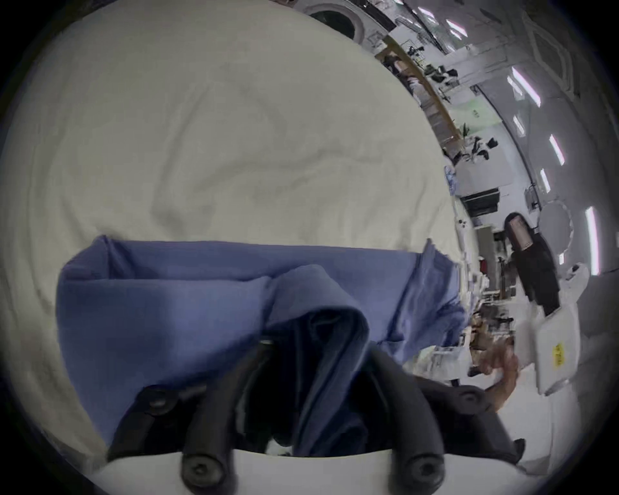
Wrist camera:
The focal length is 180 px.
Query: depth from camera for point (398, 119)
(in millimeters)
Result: Roughly 333 millimeters.
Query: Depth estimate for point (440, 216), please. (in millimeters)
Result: Estimated at 363 millimeters.
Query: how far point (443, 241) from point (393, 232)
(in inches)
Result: 10.2 inches
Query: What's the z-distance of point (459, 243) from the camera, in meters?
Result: Approximately 0.499 meters.
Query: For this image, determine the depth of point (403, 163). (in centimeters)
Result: I'd say 26.4 centimeters.
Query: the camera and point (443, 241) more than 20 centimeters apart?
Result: Yes
